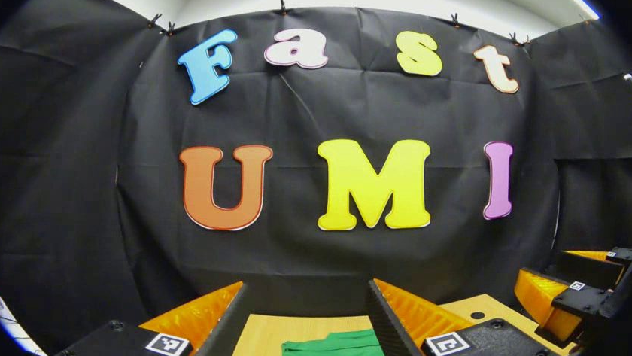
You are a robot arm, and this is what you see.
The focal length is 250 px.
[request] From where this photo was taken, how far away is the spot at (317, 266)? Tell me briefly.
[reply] The depth of the spot at (317, 266) is 65.5 cm.
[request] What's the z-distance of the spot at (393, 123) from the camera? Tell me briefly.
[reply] The depth of the spot at (393, 123) is 70.9 cm.
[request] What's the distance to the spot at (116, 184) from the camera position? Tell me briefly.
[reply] Along the camera's viewing axis, the spot at (116, 184) is 59.7 cm out.
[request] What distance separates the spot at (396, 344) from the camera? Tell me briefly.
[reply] The depth of the spot at (396, 344) is 7.5 cm.
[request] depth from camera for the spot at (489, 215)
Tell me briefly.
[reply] The z-distance from the camera to the spot at (489, 215) is 63.8 cm.
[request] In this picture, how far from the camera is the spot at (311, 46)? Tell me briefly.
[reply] Along the camera's viewing axis, the spot at (311, 46) is 76.5 cm out.
